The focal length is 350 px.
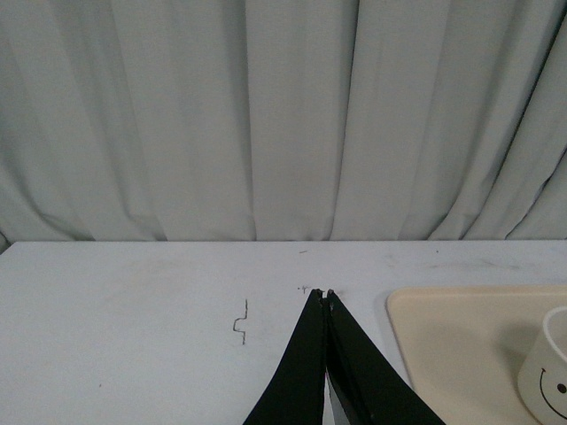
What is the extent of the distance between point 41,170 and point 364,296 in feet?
1.568

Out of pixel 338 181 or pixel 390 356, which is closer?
pixel 390 356

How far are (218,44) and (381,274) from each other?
0.367m

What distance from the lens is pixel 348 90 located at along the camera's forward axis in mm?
423

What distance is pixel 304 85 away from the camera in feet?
1.348

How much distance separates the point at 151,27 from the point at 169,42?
2.3 centimetres

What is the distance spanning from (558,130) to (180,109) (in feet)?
1.586

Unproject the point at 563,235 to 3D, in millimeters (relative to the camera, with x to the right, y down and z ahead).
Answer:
(463, 30, 579)

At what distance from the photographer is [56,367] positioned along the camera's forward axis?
0.382m

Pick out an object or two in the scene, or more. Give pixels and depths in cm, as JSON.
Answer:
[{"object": "plate", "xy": [452, 336], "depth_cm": 41.2}]

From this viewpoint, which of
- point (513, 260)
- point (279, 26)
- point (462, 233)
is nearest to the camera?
point (279, 26)

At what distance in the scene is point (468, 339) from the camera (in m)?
0.408

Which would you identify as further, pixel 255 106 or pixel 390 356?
pixel 255 106

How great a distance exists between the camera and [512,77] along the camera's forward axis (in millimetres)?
419

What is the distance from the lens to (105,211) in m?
0.524

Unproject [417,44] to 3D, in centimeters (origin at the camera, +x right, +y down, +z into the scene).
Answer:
(15.0, -19.3, 39.2)

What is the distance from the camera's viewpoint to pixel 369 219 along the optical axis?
543 mm

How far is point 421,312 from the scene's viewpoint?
44.7cm
